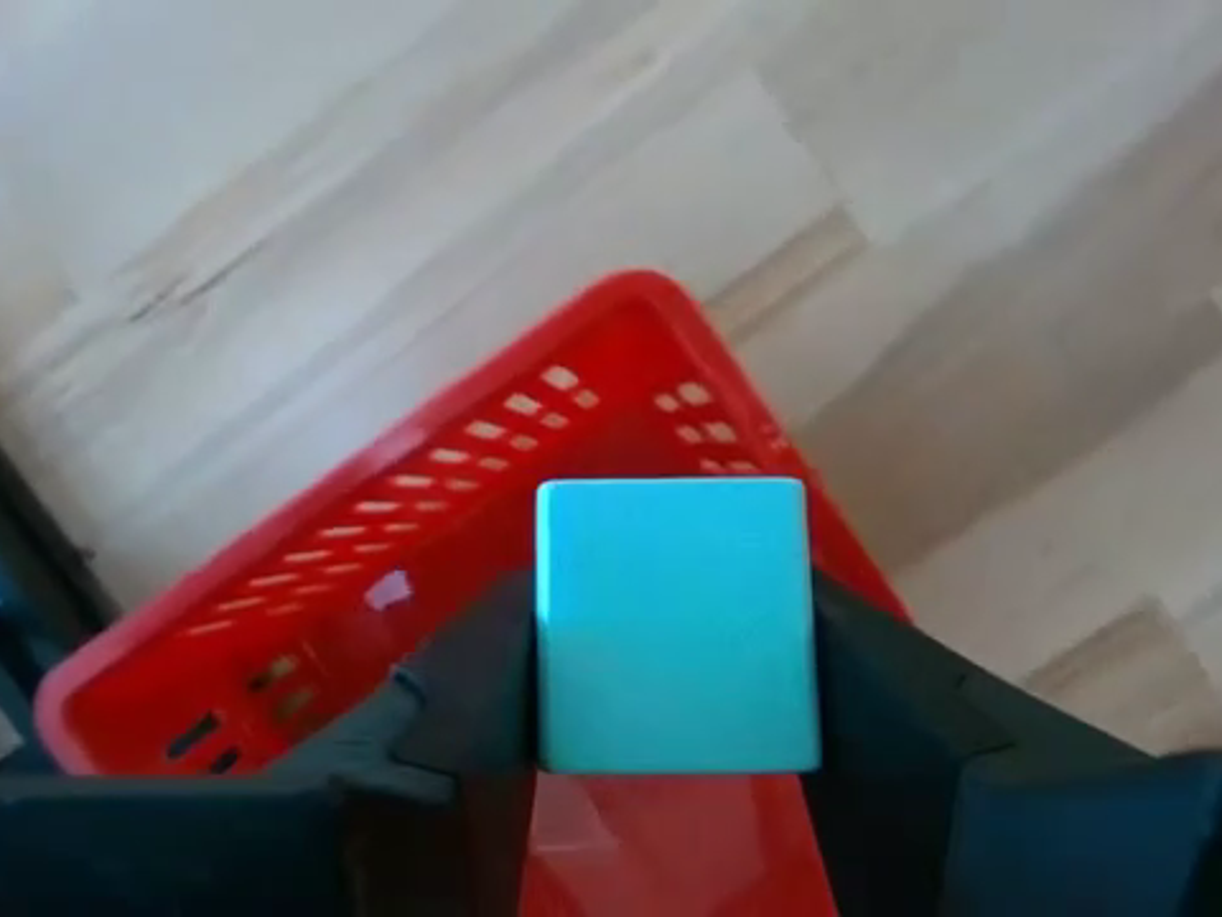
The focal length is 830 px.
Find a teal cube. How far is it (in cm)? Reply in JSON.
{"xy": [673, 612], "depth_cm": 8.6}
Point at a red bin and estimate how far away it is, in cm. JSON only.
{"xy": [525, 459], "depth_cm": 16.7}
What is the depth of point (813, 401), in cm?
16.7
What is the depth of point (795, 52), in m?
0.160
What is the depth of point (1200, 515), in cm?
16.4
